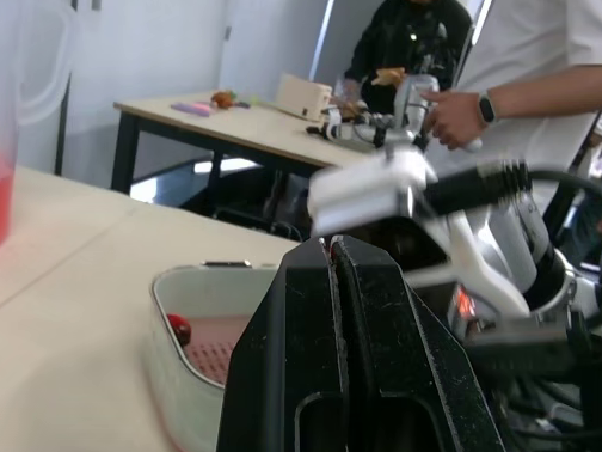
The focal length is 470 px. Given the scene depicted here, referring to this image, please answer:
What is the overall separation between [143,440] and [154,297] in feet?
0.312

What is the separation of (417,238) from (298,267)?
0.299ft

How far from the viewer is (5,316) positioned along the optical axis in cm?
39.6

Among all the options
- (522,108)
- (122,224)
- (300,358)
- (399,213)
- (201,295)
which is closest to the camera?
(300,358)

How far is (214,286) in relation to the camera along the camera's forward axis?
1.308 feet

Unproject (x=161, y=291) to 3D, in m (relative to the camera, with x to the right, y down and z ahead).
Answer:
(-0.109, 0.051, 0.366)

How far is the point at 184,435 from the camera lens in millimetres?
297

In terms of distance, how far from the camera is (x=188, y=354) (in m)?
0.362

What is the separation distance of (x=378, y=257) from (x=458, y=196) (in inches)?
3.36

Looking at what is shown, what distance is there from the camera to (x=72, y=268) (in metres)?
0.492

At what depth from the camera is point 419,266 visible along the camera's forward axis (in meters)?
0.171

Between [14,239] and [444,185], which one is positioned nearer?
[444,185]

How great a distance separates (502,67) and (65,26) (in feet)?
2.640

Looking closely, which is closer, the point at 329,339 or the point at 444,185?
the point at 329,339

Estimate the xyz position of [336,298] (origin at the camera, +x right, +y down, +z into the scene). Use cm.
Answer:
(0.5, 1.1, 7.2)

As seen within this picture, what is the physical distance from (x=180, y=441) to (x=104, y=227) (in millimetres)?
367

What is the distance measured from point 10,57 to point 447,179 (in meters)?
0.474

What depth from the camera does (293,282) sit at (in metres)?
0.072

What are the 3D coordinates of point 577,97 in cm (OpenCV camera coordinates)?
(48.9, -22.7, 83.3)

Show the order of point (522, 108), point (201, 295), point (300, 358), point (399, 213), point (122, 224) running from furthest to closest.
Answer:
point (522, 108), point (122, 224), point (201, 295), point (399, 213), point (300, 358)

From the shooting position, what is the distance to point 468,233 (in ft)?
0.539

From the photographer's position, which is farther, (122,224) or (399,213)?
(122,224)

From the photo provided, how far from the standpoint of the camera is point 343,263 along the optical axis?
7.9cm
